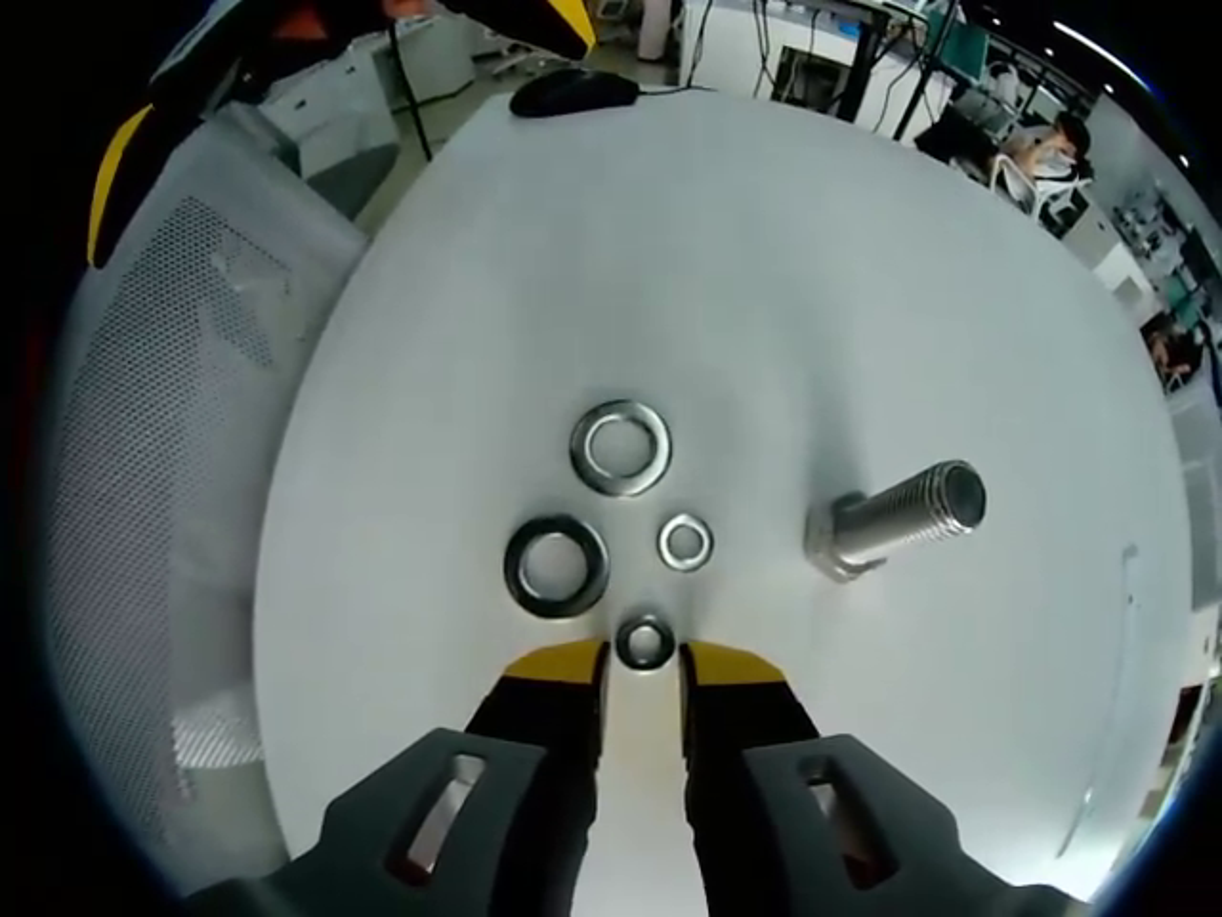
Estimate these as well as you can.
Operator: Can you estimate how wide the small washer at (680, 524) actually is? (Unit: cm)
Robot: About 1.9 cm
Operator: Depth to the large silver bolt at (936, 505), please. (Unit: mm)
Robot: About 73 mm
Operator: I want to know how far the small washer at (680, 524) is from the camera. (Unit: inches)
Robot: About 5.3 in
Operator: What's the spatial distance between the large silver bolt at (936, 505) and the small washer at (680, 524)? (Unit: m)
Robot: About 0.082 m
